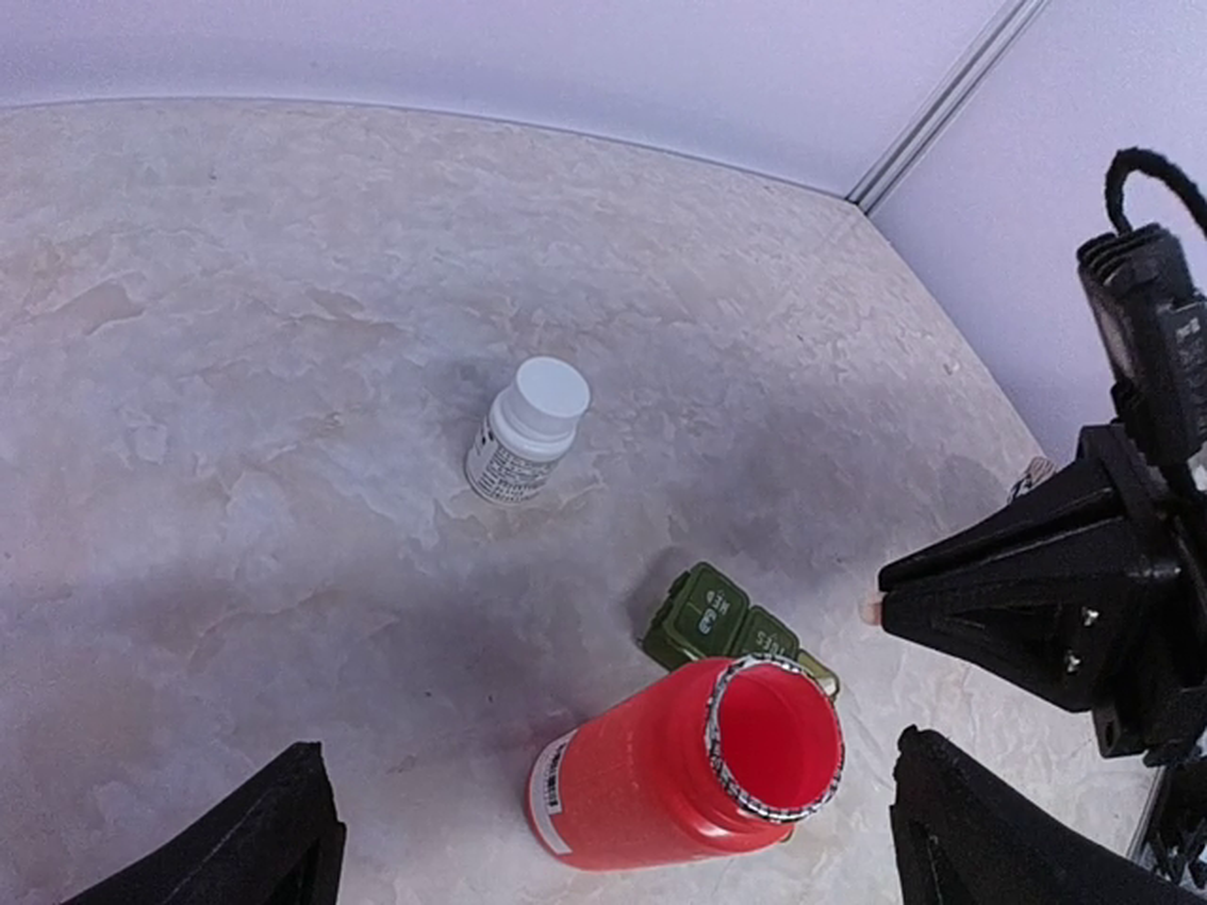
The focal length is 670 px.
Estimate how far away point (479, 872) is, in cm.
18.3
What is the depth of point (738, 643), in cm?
25.3
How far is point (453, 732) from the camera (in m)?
0.21
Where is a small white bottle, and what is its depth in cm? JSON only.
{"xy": [530, 425], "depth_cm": 23.5}
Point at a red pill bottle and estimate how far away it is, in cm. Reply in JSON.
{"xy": [702, 768], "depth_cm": 13.2}
